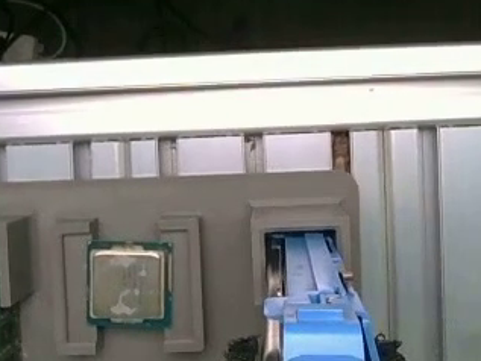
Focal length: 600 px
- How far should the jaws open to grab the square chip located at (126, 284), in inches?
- approximately 1.4in
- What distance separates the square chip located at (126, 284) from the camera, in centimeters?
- approximately 25.6cm
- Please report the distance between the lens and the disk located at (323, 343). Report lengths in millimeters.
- approximately 128mm
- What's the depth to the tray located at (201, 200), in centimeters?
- approximately 26.7cm
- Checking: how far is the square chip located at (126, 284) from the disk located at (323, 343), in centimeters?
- approximately 14.8cm
